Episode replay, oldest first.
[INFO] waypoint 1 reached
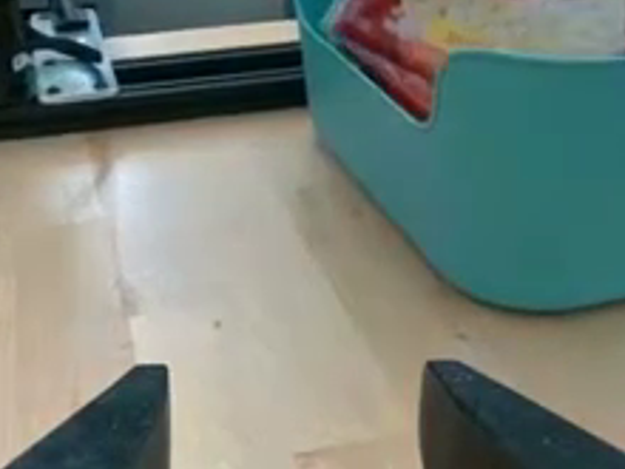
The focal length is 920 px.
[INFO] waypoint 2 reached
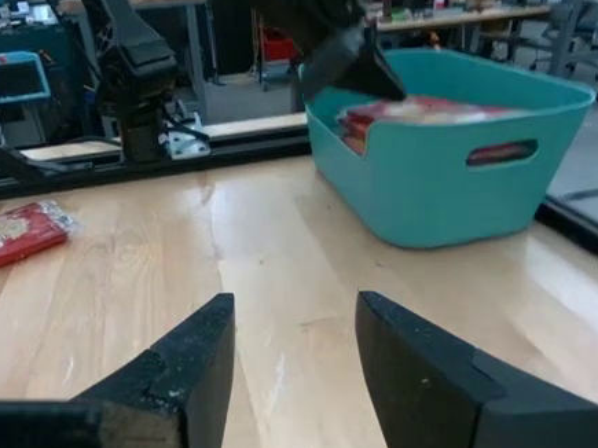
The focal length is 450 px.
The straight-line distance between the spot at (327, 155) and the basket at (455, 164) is 160 millimeters.
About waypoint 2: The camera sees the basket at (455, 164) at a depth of 343 millimeters.
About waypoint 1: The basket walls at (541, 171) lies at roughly 355 millimeters from the camera.
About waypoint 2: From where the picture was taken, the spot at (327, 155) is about 475 millimeters away.
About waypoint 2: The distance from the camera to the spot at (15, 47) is 2171 millimeters.
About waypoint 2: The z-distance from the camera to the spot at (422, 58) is 548 millimeters.
